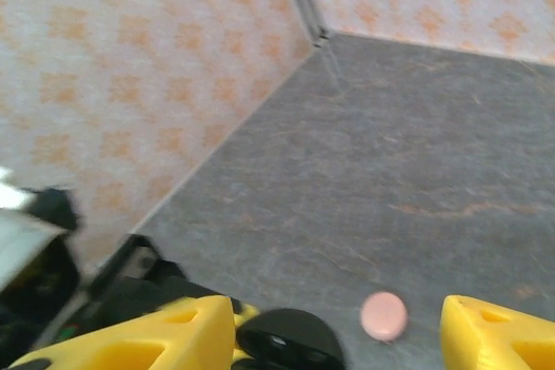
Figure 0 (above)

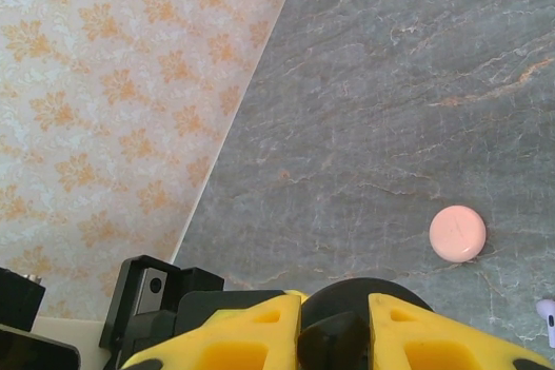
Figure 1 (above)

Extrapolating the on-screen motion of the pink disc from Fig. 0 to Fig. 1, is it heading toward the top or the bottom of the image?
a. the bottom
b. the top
b.
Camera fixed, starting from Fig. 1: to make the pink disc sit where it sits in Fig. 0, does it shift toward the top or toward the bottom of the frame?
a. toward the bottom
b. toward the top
a.
